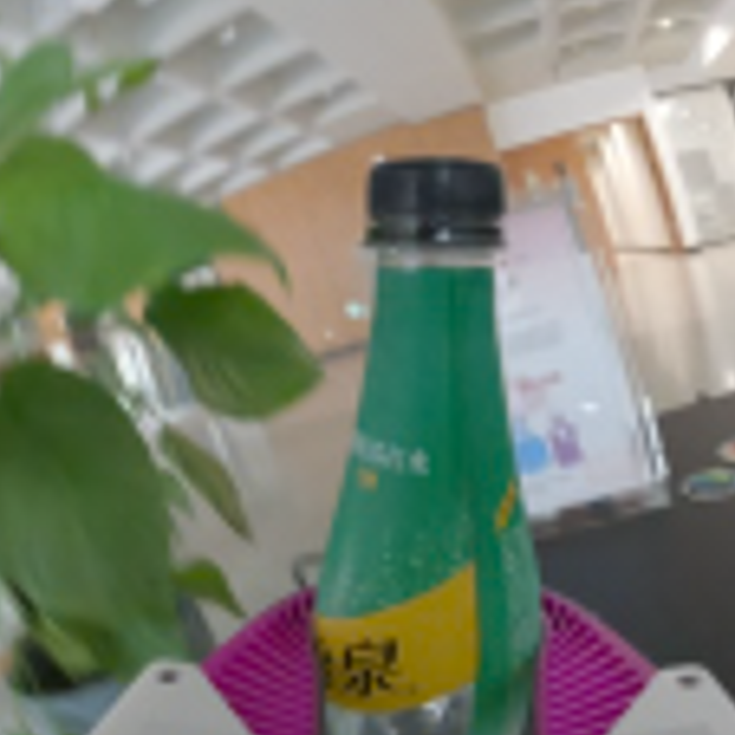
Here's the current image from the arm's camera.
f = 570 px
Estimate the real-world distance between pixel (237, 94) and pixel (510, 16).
2.78 meters
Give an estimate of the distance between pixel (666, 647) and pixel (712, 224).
8.34 meters
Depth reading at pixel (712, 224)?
6.83 meters
